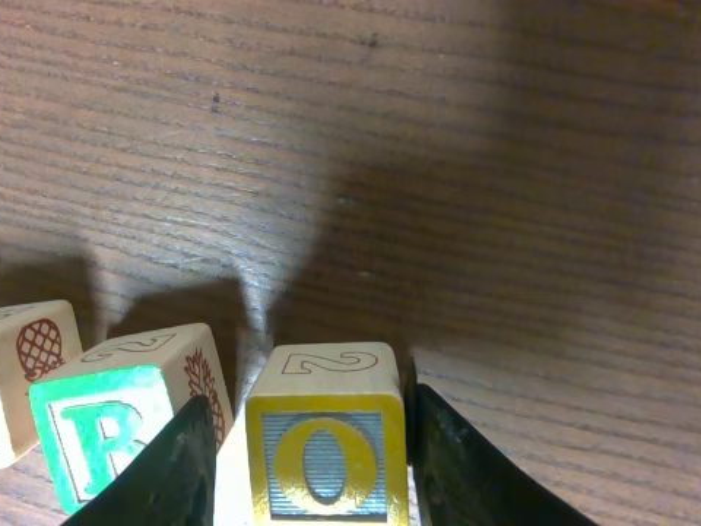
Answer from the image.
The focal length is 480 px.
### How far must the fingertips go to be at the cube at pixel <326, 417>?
My estimate: 12 mm.

